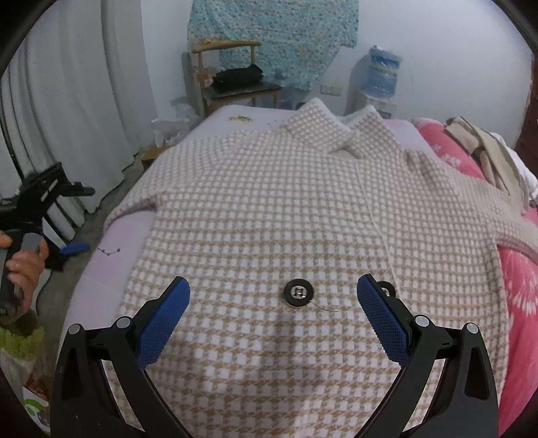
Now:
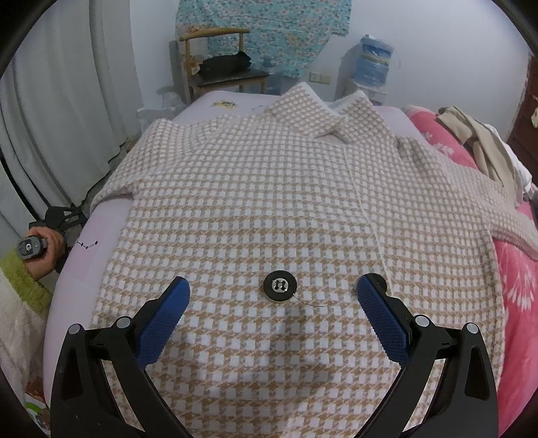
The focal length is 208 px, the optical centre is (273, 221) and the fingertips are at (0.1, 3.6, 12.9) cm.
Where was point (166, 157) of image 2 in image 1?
[188, 171]
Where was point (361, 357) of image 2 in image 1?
[371, 357]
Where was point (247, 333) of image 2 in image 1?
[268, 336]
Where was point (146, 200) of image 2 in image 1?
[170, 212]
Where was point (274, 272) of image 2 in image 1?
[294, 280]
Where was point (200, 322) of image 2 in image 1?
[224, 325]
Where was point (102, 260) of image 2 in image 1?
[126, 267]
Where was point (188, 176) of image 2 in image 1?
[210, 189]
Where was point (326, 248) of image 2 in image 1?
[341, 258]
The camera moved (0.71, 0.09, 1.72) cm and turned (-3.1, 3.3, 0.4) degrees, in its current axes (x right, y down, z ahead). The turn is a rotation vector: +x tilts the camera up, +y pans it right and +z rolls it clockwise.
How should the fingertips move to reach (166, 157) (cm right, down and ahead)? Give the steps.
In image 1: (188, 171)
Lens distortion: too large to triangulate
Estimated depth: about 27.3 cm
Right of the camera: about -16.1 cm
Down from the camera: about -9.7 cm
Offset = (right, down, depth) - fingertips = (-16.1, -9.7, 27.3) - (0.1, 3.6, 12.9) = (-16.2, -13.3, 14.4) cm
Would the fingertips close on that exact spot? no
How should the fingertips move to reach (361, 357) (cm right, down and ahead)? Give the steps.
In image 1: (371, 357)
Lens distortion: too large to triangulate
Estimated depth: about 12.5 cm
Right of the camera: about 6.8 cm
Down from the camera: about 10.5 cm
Offset = (right, down, depth) - fingertips = (6.8, 10.5, 12.5) - (0.1, 3.6, 12.9) = (6.7, 6.9, -0.4) cm
Would the fingertips close on that exact spot? no
